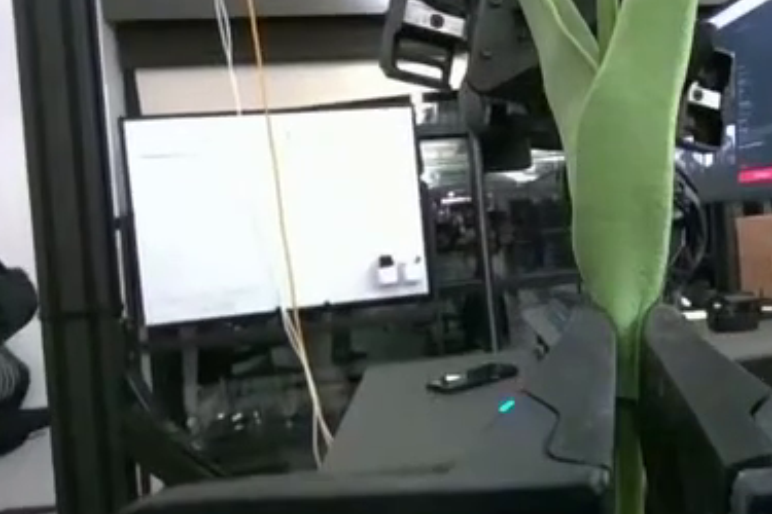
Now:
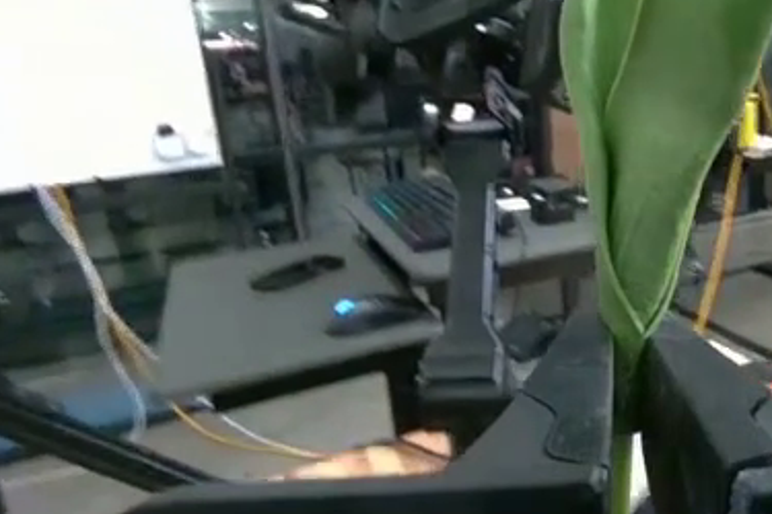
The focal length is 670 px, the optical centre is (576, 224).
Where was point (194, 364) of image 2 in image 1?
[365, 456]
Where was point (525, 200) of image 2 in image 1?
[704, 310]
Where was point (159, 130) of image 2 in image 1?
[381, 261]
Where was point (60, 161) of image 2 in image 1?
[302, 288]
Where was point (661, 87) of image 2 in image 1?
moved
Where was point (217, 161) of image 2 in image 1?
[425, 289]
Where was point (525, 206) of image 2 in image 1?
[703, 315]
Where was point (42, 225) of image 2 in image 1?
[283, 345]
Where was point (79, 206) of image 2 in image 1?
[309, 327]
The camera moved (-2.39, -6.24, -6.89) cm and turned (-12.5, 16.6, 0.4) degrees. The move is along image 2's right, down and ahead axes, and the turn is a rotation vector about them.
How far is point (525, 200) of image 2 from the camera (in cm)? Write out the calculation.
In image 1: (704, 310)
Lens distortion: small
Corrected for the turn = (704, 310) rotated by (12.5, -16.6, -0.4) degrees = (507, 162)
Parallax in y = 162 - 200 = -38 px
Pixels from centre = 162 - 224 = -62 px
Depth = (focal length * move down - pixels from centre * move ahead) / parallax = (670 * (-6.24) - (-62) * (-6.89)) / (-38) = (-4180.8 - 427.18) / (-38) = -4607.98 / (-38) = 121.3 cm
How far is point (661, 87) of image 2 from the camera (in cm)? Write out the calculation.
In image 1: it moved, so can't triangulate
Estimated depth ~ 9.4 cm
